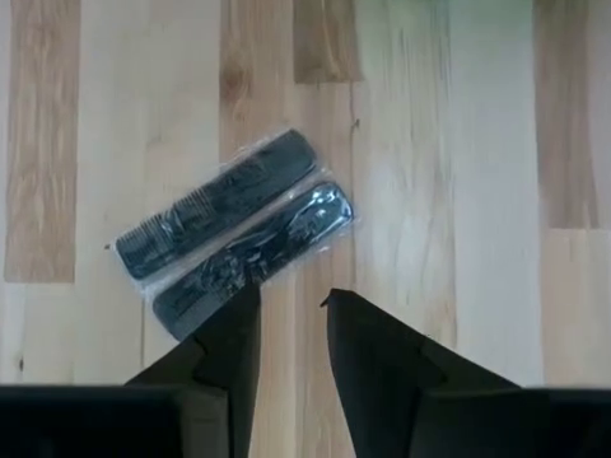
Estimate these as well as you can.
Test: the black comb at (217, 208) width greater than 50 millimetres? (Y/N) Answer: N
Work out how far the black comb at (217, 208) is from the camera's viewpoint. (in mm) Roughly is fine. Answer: Close to 239 millimetres.
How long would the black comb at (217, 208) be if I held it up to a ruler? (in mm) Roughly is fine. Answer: I'd guess 127 millimetres.
